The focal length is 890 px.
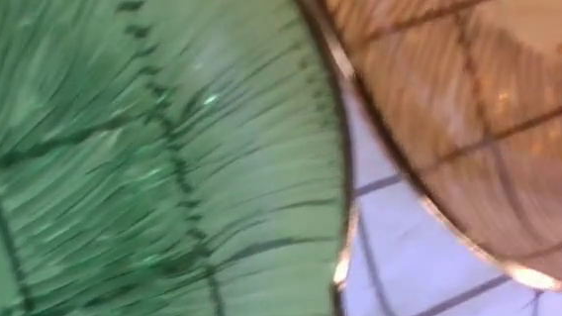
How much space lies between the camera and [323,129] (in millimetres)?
205

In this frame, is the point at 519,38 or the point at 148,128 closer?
the point at 148,128

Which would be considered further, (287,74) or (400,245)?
(400,245)

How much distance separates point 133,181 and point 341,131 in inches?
2.11

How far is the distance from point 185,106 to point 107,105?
0.063 ft

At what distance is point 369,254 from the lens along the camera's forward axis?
257 millimetres

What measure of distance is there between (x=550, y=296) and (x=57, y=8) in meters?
0.175

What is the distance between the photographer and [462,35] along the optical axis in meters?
0.273

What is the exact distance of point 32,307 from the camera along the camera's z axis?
0.208 m

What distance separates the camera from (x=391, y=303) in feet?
0.851

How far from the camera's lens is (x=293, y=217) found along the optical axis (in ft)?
0.696

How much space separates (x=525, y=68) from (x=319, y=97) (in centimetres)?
10.3

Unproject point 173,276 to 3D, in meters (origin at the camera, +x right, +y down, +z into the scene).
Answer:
(-0.027, 0.030, 0.223)

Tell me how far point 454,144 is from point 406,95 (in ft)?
0.071

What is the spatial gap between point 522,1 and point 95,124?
0.460 feet

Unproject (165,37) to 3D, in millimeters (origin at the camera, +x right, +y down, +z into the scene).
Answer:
(-28, -29, 218)

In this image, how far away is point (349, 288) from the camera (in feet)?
0.828

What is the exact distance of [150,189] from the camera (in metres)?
0.221

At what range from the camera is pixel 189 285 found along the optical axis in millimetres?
224

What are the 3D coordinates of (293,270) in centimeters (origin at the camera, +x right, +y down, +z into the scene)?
(0.3, 2.7, 21.3)

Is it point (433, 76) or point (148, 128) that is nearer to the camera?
point (148, 128)
